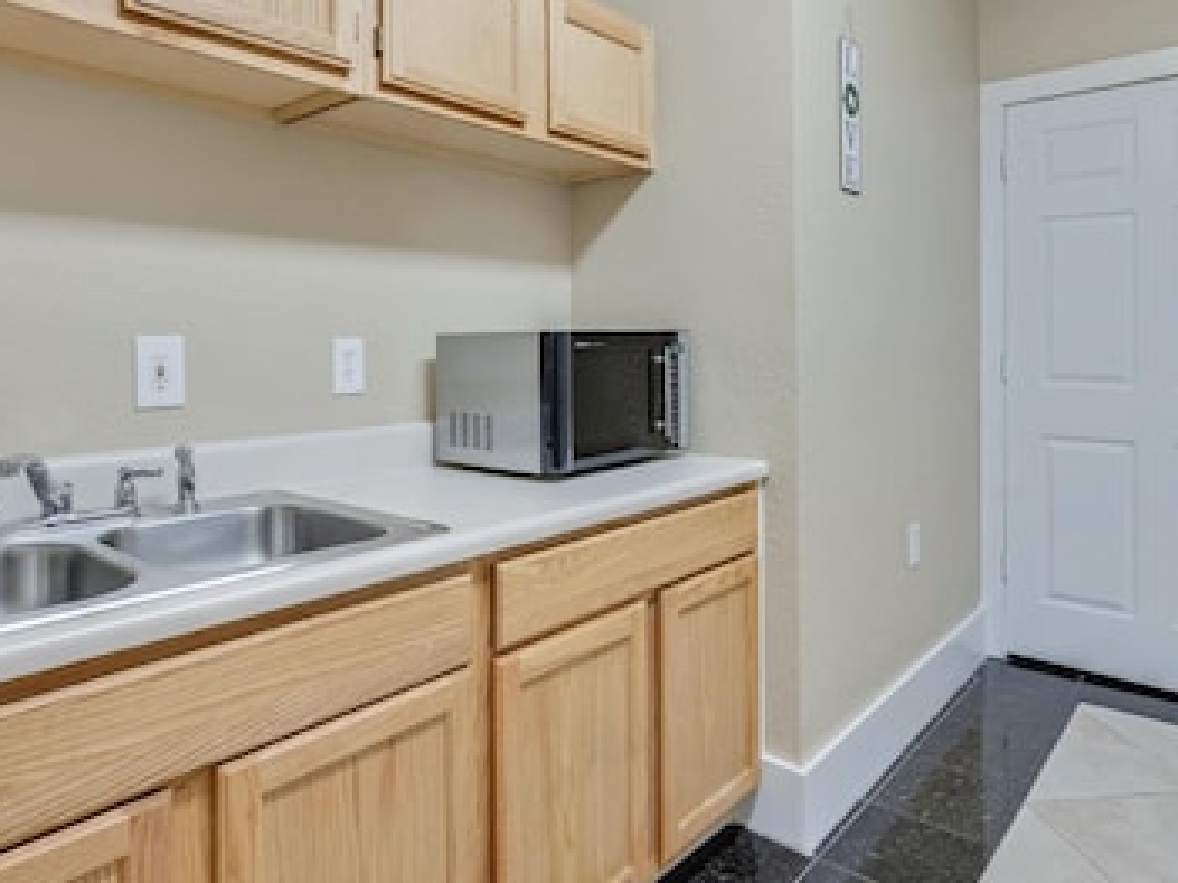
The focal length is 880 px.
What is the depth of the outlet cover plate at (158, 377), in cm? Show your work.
Edge pixels: (160, 335), (160, 409)
True size ≈ 13.4 cm
Apparent size = 409 - 335 = 74 px
Depth = focal length × true size / apparent size = 880 × 13.4 / 74 = 159.4 cm
